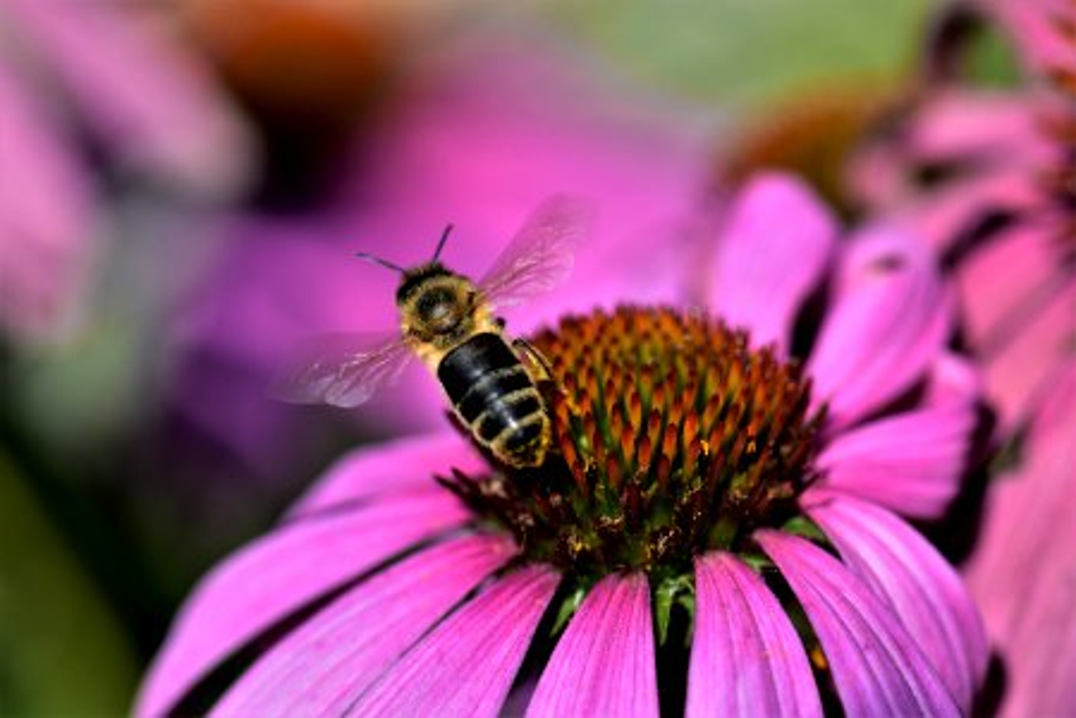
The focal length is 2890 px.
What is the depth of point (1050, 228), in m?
0.194
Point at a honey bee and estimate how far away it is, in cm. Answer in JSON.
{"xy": [460, 338], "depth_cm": 17.1}
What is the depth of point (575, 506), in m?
0.165
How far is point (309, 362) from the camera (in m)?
0.173
